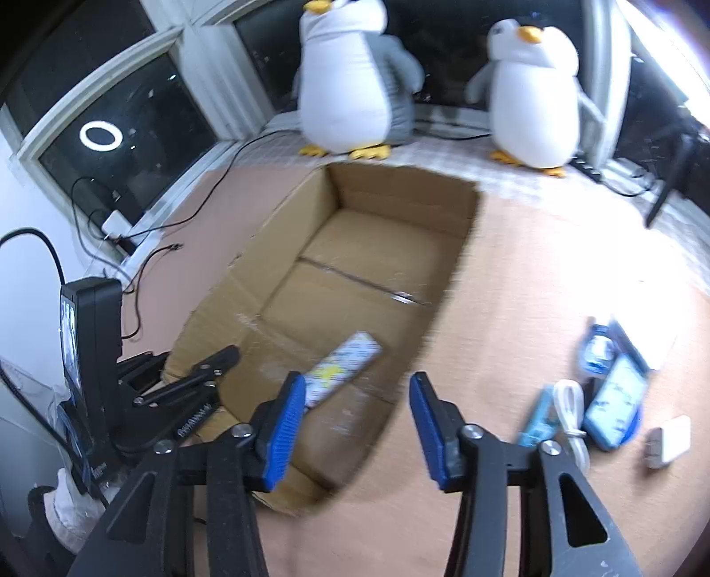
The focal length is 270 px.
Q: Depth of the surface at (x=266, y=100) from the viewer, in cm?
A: ~48.7 centimetres
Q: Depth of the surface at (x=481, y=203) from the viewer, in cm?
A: ~17.6 centimetres
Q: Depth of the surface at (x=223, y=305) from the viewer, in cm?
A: ~22.1 centimetres
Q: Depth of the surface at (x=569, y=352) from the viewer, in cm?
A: ~17.0 centimetres
